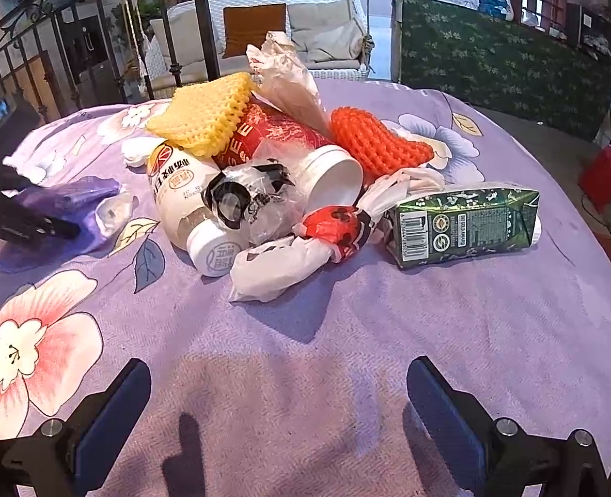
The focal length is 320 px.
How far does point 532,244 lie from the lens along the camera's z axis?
22.4 cm

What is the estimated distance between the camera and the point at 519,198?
0.679 feet

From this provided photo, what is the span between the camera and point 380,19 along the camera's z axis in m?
2.073

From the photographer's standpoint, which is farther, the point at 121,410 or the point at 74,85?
the point at 74,85

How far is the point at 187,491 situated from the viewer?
0.385 feet

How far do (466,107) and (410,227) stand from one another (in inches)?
12.72

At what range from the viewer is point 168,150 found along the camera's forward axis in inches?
10.21

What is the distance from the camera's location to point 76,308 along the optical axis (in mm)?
205

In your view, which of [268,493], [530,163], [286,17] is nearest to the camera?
[268,493]

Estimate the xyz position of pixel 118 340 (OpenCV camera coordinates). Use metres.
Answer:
(-0.129, 0.062, 0.187)

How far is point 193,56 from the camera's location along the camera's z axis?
5.277ft

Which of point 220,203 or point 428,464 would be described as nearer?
point 428,464

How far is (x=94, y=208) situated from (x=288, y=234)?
194 millimetres

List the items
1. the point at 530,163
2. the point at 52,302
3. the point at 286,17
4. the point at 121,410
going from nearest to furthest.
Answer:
the point at 121,410 < the point at 52,302 < the point at 530,163 < the point at 286,17

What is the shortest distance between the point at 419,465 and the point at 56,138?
0.810m

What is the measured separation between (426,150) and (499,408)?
0.206 meters

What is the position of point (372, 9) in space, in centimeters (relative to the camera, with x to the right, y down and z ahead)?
(58.4, -195.2, 201.9)

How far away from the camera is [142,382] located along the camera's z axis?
9.6cm

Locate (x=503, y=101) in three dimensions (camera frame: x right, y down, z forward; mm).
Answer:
(1529, -1148, 1902)

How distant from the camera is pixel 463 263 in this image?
218mm

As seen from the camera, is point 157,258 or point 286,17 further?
point 286,17

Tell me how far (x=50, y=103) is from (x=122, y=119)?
3.154ft

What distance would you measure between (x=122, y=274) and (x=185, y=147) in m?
0.120
